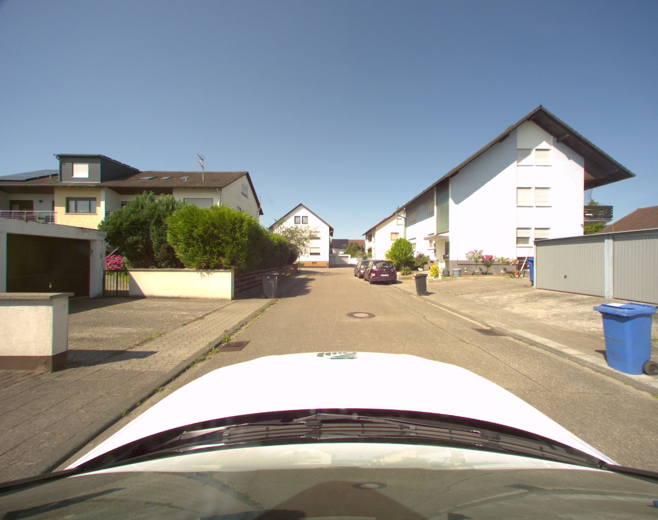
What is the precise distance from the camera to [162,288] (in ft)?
30.4

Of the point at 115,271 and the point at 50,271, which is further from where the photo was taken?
the point at 115,271

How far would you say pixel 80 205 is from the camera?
22.1m

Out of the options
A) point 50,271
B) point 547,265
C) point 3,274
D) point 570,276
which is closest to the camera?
point 3,274

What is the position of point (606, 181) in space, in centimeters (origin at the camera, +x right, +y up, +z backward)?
(1961, 547, -1772)

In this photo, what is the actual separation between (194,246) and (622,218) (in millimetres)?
41995

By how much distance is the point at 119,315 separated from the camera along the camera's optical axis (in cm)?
660

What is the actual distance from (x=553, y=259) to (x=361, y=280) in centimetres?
1161

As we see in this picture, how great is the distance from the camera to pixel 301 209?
44314 mm

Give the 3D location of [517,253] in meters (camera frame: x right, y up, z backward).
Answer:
(12.69, 0.33, -17.00)

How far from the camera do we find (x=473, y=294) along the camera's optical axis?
10608 mm

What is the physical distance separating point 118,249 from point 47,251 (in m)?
3.43

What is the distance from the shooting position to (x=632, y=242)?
23.9 ft

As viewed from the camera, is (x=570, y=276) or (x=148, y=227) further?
(x=148, y=227)

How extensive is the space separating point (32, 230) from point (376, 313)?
10.2 meters

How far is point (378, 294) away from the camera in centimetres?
1114

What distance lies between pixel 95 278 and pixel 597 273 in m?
17.7

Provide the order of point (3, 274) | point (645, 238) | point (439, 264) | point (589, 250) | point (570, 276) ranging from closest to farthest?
point (3, 274)
point (645, 238)
point (589, 250)
point (570, 276)
point (439, 264)

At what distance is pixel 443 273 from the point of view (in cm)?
1655

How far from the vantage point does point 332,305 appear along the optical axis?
27.5 feet

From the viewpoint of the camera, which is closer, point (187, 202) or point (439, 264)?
point (187, 202)

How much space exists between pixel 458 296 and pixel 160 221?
12.9 metres

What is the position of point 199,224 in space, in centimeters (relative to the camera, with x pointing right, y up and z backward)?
(-483, 122, -884)
